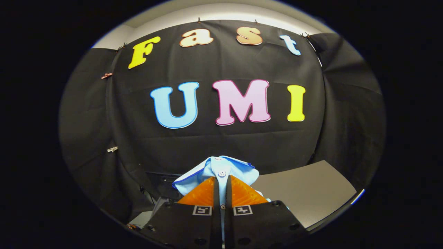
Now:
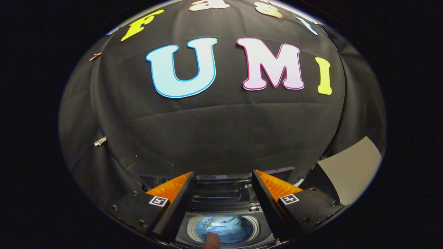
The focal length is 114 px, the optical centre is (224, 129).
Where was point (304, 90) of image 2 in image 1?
[270, 121]
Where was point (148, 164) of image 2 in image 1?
[148, 172]
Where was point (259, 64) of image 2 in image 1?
[229, 104]
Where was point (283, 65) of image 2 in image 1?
[249, 102]
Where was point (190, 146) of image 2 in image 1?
[180, 162]
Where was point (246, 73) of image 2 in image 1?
[218, 113]
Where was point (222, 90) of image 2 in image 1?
[202, 124]
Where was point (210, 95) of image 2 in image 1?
[194, 128]
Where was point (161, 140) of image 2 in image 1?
[160, 155]
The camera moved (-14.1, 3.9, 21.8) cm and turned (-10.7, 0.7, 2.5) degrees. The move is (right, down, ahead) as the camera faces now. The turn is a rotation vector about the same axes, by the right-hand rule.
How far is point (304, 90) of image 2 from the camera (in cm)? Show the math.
In image 1: (270, 121)
Lens distortion: too large to triangulate
Depth ~ 47.7 cm
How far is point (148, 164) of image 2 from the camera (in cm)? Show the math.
In image 1: (148, 172)
Lens distortion: too large to triangulate
Depth ~ 59.7 cm
